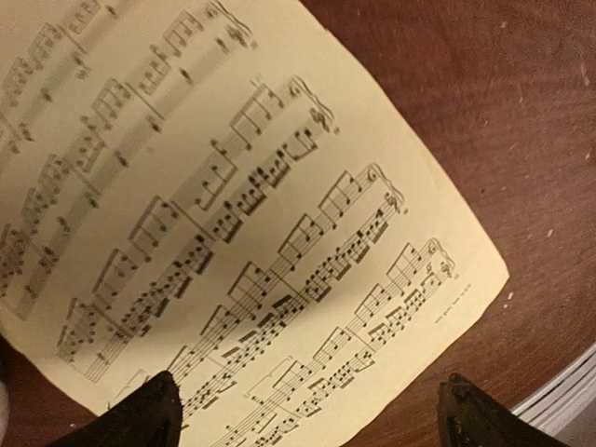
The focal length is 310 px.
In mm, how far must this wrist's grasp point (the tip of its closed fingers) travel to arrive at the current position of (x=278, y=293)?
47

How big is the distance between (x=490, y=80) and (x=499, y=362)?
179 mm

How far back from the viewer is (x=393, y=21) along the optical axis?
11.3 cm

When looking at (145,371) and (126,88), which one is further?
(145,371)

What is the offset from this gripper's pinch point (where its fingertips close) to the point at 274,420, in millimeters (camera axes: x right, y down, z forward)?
(-18, 45, 51)

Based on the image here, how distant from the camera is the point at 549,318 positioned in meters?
0.182

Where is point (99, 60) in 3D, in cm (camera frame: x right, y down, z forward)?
(-8.1, -6.8, 9.2)

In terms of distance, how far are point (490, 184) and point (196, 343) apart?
0.161 meters

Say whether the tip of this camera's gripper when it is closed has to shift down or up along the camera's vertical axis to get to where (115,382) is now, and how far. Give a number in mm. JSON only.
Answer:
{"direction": "down", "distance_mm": 19}

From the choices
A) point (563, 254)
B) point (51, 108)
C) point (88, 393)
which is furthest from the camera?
point (563, 254)

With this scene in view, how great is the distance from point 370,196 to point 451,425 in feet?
0.304

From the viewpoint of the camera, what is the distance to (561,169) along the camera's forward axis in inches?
6.05

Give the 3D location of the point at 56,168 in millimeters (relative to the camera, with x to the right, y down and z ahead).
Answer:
(-100, -26, 97)

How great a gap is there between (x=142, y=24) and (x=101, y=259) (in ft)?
0.314

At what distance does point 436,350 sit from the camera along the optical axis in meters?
0.157

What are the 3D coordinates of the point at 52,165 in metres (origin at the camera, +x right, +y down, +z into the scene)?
(-0.102, -0.027, 0.096)

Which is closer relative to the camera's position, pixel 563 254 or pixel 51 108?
pixel 51 108

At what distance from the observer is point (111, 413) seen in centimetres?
6.2

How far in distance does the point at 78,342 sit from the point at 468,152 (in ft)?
0.675

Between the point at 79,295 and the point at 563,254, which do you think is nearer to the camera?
the point at 79,295

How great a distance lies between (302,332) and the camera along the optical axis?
0.443ft

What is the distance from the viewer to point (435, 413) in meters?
0.172

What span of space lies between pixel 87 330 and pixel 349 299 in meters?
0.121

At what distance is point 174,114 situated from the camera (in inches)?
4.10

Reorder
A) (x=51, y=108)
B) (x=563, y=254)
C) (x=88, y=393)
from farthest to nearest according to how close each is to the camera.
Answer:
1. (x=563, y=254)
2. (x=88, y=393)
3. (x=51, y=108)

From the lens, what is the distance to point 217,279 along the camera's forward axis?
0.122 meters

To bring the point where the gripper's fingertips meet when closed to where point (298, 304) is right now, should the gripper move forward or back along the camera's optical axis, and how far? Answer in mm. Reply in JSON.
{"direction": "forward", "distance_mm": 38}
